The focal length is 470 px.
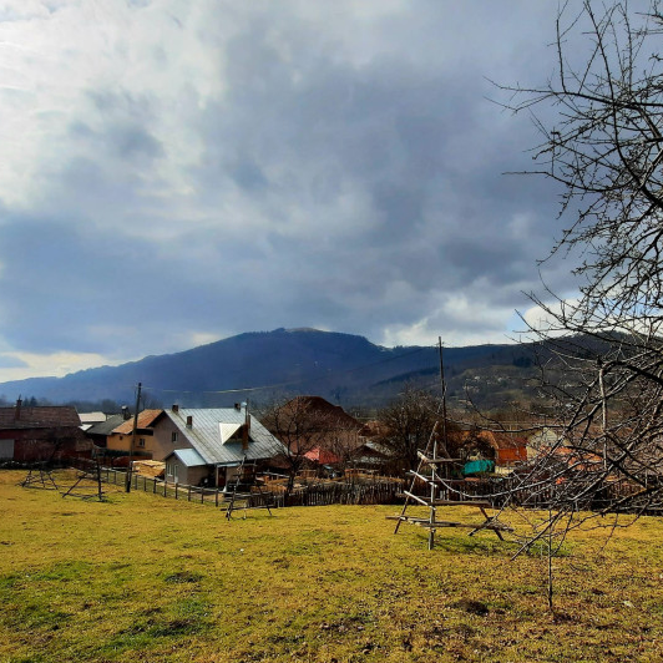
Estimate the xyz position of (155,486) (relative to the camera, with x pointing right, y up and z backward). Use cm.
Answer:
(-1075, -972, -2982)

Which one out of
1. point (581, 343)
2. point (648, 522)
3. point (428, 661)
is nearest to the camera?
point (581, 343)

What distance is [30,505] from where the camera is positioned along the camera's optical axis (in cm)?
2209

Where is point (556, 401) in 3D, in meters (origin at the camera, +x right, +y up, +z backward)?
(1.60, -0.51, -3.18)

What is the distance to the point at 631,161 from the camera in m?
2.76

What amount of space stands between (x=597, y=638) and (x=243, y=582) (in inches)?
247

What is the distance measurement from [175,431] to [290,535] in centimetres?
3078

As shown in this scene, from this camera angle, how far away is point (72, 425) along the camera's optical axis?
56.2m

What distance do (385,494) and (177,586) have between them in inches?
655

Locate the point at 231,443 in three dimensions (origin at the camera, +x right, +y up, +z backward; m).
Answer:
(-8.10, -9.36, -39.36)

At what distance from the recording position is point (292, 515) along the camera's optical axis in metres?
19.7

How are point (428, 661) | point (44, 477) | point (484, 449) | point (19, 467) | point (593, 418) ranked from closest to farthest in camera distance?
point (593, 418)
point (428, 661)
point (484, 449)
point (44, 477)
point (19, 467)

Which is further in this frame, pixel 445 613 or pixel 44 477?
pixel 44 477

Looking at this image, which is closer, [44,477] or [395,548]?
[395,548]

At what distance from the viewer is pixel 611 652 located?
5726 millimetres

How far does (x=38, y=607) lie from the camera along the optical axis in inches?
326

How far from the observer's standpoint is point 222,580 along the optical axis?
31.0ft

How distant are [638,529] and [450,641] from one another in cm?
1248

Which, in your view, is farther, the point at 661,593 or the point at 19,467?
the point at 19,467

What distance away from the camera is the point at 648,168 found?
8.28 ft

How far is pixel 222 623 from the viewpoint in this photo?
720 centimetres

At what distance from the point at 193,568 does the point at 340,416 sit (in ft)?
141

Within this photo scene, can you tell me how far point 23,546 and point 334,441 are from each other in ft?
95.0
